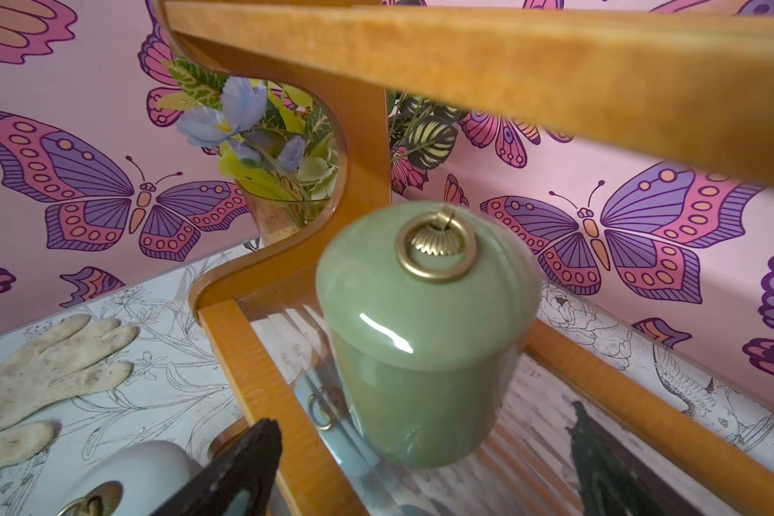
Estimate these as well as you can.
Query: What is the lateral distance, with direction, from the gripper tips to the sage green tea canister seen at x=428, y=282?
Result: 1 mm to the right.
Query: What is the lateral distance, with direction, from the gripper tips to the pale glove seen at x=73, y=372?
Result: 369 mm to the left.
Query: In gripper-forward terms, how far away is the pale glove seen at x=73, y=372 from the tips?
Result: Roughly 170 mm.
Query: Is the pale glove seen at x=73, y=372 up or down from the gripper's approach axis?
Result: Down.
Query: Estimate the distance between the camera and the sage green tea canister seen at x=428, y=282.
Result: Roughly 89 mm.
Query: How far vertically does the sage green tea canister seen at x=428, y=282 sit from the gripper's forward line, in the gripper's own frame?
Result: 43 mm up.
